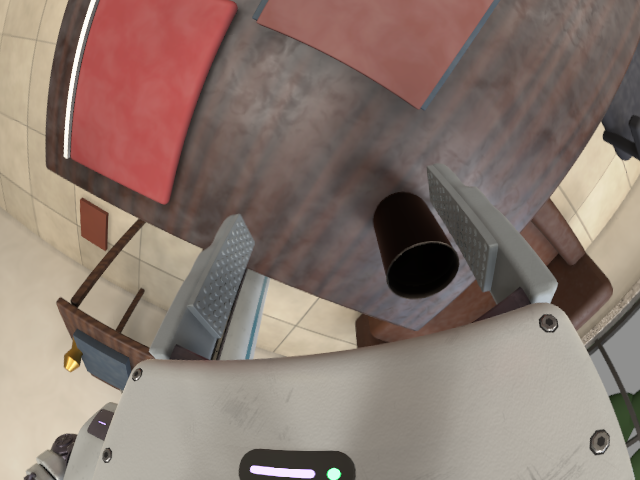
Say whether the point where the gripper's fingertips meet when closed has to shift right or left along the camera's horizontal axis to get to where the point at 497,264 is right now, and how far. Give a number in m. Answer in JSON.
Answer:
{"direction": "right", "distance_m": 0.050}

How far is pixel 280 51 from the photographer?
11.47 inches

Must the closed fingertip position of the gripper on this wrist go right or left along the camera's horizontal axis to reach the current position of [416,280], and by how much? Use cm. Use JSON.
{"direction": "right", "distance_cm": 13.2}

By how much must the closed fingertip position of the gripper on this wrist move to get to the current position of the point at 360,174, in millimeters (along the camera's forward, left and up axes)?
(249, -53, 80)

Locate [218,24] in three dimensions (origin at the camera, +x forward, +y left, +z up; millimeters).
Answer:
(248, 129, 273)

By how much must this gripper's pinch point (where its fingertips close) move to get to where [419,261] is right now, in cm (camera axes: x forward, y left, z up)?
(25.4, -14.7, -5.2)

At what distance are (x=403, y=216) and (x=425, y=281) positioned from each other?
0.330 ft

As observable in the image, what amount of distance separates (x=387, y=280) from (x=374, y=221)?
0.386 feet

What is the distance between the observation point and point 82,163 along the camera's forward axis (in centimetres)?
35.0

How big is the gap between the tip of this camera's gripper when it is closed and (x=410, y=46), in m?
0.243

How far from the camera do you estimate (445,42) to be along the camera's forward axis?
0.759ft

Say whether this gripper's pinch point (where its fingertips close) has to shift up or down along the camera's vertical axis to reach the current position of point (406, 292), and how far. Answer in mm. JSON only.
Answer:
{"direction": "down", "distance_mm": 90}

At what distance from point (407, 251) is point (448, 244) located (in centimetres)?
13.4

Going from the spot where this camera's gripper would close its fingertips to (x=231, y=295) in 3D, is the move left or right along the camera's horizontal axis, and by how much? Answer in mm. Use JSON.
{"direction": "left", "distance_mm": 50}

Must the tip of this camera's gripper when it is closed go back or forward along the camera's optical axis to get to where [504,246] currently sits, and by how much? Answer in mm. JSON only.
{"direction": "back", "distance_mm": 76}

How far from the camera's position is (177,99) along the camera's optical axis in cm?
30.4

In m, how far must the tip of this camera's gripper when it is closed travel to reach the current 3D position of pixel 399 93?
0.220

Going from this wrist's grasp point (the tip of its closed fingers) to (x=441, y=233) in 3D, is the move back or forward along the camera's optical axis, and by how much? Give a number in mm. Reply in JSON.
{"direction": "forward", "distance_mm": 170}

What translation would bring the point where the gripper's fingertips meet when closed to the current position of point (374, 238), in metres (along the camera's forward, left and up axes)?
(0.315, -0.087, -0.016)

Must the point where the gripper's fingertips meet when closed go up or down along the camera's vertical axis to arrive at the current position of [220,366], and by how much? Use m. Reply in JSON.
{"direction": "down", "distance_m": 0.046}
